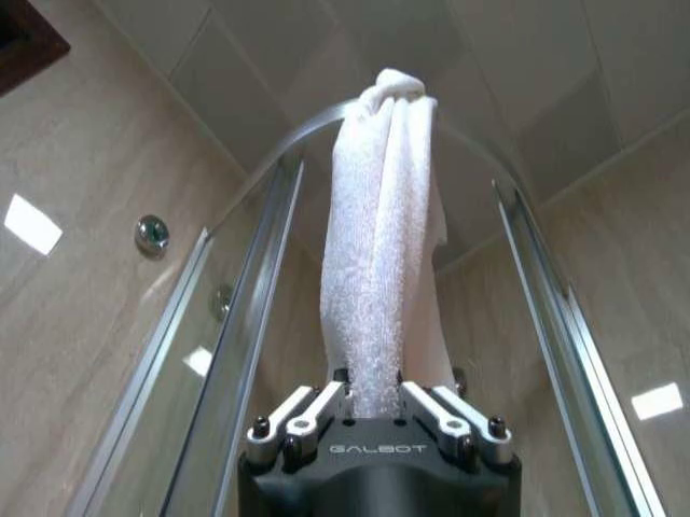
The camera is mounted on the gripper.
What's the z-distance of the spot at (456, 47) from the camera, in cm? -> The spot at (456, 47) appears at a camera distance of 114.3 cm.
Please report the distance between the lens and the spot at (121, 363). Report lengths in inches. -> From where the picture was taken, the spot at (121, 363) is about 33.5 in away.
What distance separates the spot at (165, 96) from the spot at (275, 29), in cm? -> In the real scene, the spot at (165, 96) and the spot at (275, 29) are separated by 44.5 cm, point to point.
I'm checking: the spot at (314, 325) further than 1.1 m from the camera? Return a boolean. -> True
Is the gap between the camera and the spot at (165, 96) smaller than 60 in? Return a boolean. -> True
